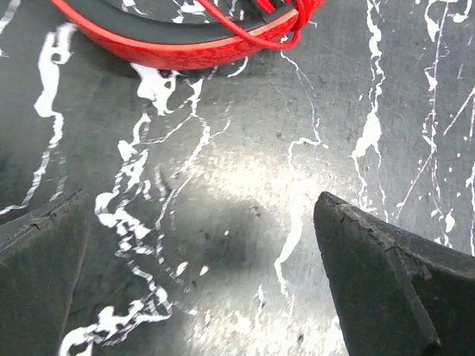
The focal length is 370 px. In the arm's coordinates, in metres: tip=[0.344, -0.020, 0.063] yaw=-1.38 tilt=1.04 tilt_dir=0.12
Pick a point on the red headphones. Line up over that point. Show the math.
Red headphones: at (169, 46)
Going straight down, the gripper lands at: (191, 203)
Error right in the picture: about -0.014 m
Error up in the picture: about 0.067 m
Picture right, in the arm's axes = (cos(yaw), sin(yaw)) = (cos(-1.38), sin(-1.38)) = (0.190, -0.982)
Picture up, in the arm's axes = (-sin(yaw), cos(yaw)) = (0.982, 0.190)
Move = error right * picture right + error up * picture up = -0.014 * (0.190, -0.982) + 0.067 * (0.982, 0.190) = (0.063, 0.026) m
Goal = tip + move = (0.344, -0.020) + (0.063, 0.026) = (0.407, 0.006) m
Length of the move = sqrt(0.063^2 + 0.026^2) = 0.068 m
Lined up before the move (within 0.02 m)? 0.068 >= 0.02, so no
